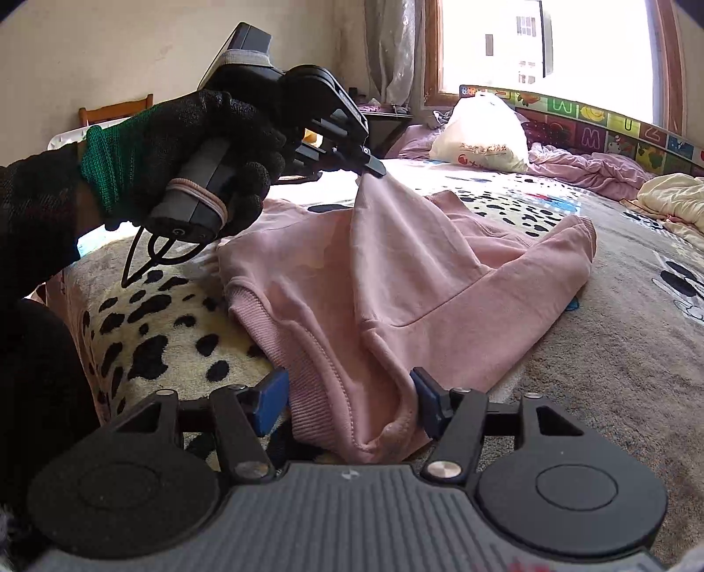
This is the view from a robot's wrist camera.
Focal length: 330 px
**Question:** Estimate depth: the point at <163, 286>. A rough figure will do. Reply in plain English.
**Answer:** Around 25 cm.

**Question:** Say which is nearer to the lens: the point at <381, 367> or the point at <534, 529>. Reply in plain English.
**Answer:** The point at <534, 529> is closest.

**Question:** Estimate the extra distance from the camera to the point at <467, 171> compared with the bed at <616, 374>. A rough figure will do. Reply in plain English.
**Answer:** The point at <467, 171> is farther by 79 cm.

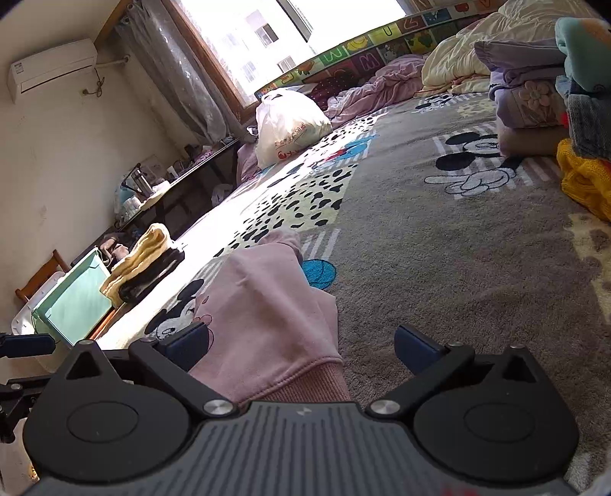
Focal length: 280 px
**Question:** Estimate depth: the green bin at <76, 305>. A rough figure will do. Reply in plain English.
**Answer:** Around 106 cm.

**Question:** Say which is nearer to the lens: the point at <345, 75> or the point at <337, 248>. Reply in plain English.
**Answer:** The point at <337, 248> is closest.

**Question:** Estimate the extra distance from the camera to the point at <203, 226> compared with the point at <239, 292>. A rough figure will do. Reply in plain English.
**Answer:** The point at <203, 226> is farther by 71 cm.

